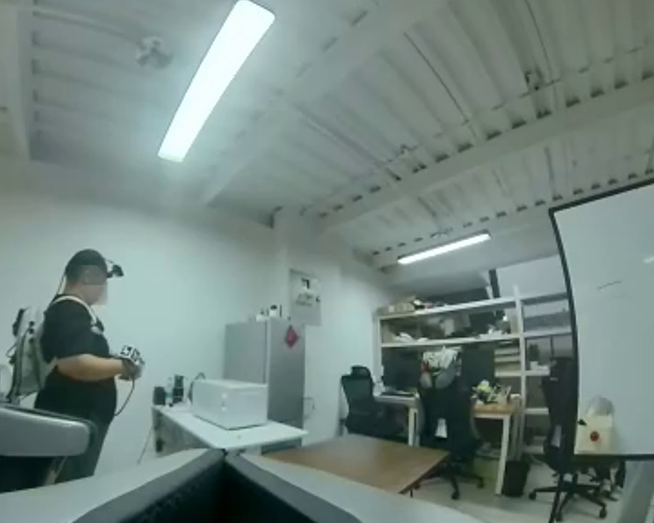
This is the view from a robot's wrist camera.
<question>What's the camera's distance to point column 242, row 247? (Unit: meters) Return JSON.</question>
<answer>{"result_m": 3.88}</answer>
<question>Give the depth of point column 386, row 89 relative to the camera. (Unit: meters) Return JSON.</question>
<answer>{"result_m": 2.62}</answer>
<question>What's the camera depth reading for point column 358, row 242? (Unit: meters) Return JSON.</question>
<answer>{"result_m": 5.96}</answer>
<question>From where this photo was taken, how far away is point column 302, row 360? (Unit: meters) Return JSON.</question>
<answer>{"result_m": 3.15}</answer>
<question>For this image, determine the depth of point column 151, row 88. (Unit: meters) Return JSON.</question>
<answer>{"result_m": 2.05}</answer>
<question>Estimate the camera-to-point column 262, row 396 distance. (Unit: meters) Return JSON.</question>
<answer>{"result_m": 2.09}</answer>
